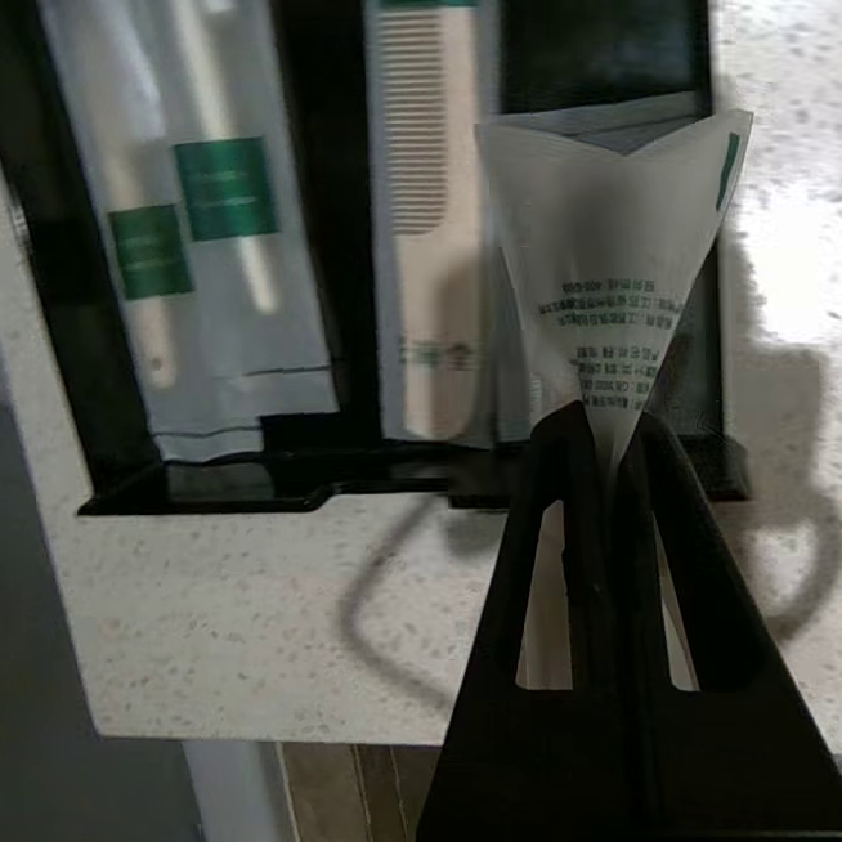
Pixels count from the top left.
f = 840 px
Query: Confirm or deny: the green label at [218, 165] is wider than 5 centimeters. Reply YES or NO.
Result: NO.
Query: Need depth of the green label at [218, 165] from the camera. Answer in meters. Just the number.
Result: 0.254
